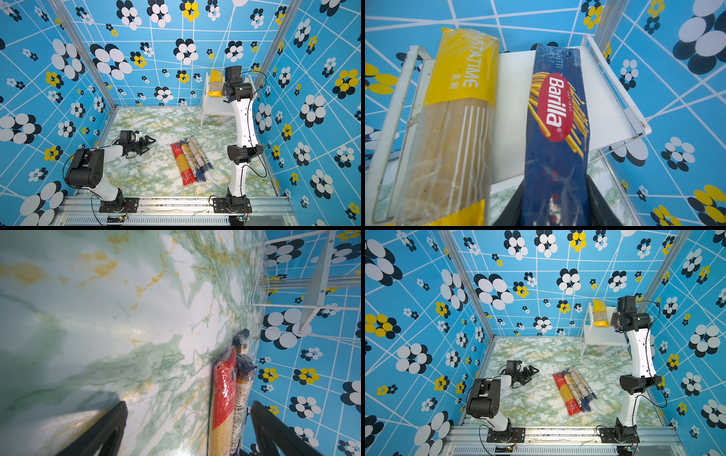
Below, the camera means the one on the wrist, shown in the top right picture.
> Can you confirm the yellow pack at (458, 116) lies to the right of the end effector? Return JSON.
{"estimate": false}
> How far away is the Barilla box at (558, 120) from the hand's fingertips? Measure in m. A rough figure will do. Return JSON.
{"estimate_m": 0.04}
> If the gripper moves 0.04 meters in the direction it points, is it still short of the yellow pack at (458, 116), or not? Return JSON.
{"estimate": true}
